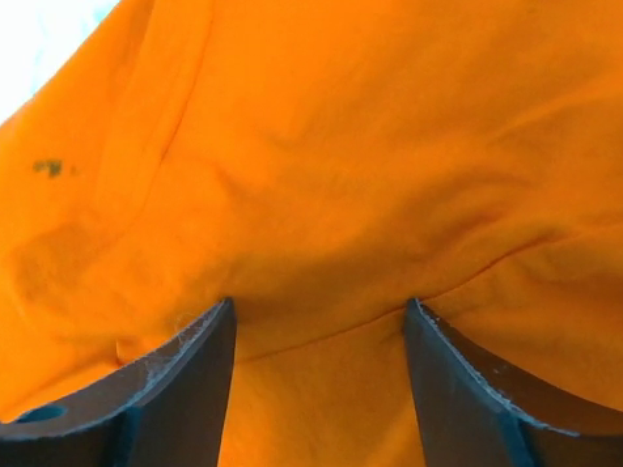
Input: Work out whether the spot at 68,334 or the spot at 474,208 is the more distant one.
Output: the spot at 68,334
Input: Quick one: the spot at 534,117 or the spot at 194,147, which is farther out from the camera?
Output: the spot at 194,147
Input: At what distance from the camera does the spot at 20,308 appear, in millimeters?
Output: 165 millimetres
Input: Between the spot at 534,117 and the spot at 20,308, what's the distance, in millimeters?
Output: 166 millimetres
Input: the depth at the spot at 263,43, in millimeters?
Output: 154 millimetres
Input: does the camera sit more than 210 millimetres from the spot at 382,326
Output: no
